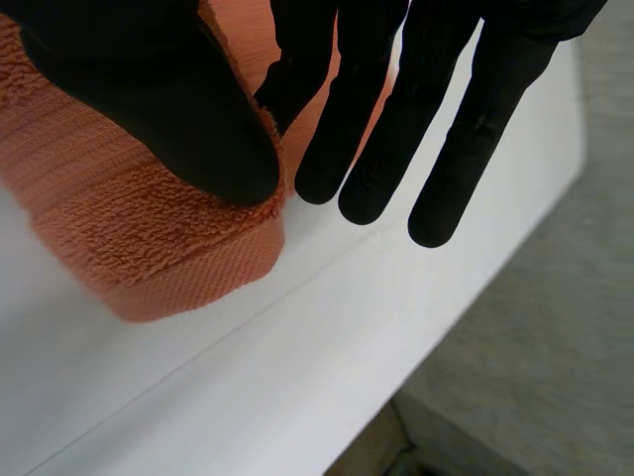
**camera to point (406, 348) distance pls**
approximately 315 mm

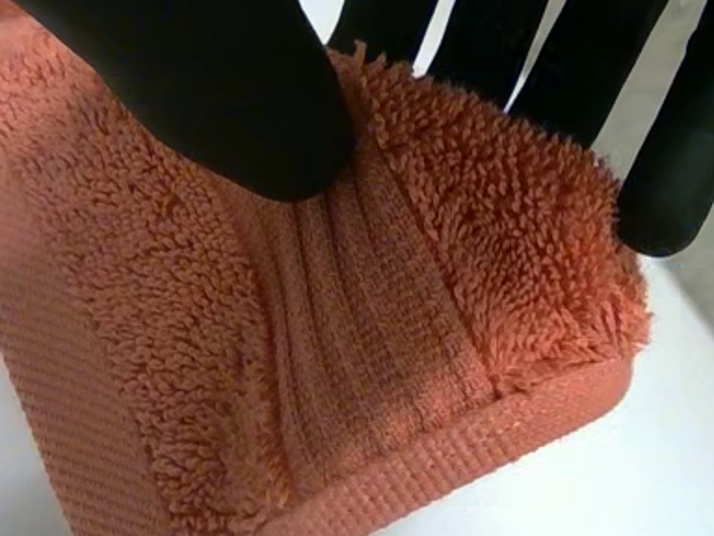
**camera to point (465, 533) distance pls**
approximately 326 mm

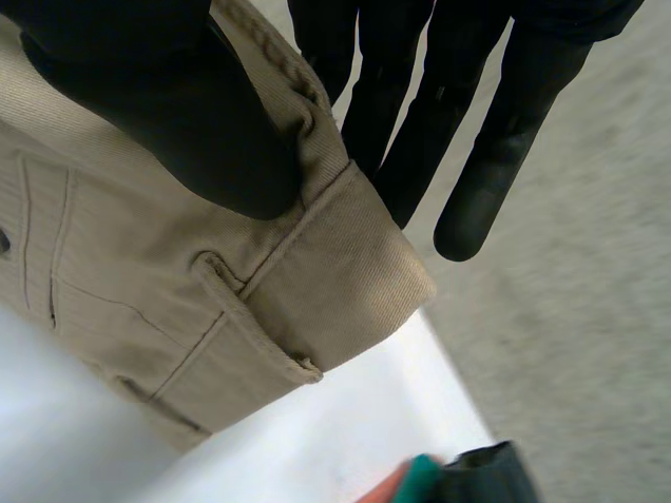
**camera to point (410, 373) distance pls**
approximately 638 mm

